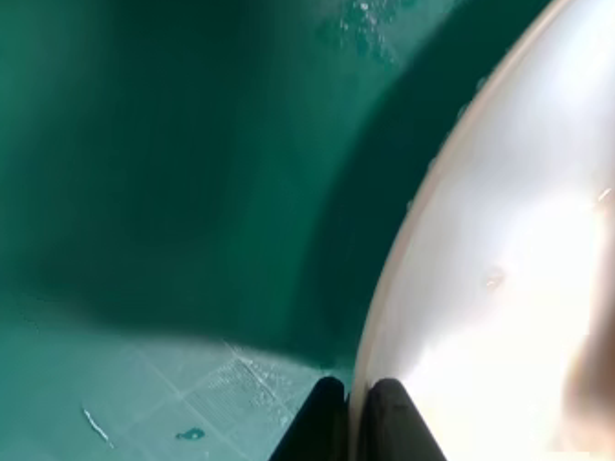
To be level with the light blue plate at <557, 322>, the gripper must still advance 1.5cm.
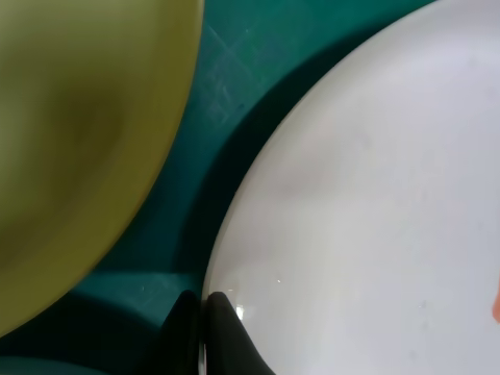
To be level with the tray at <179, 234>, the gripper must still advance 1.7cm.
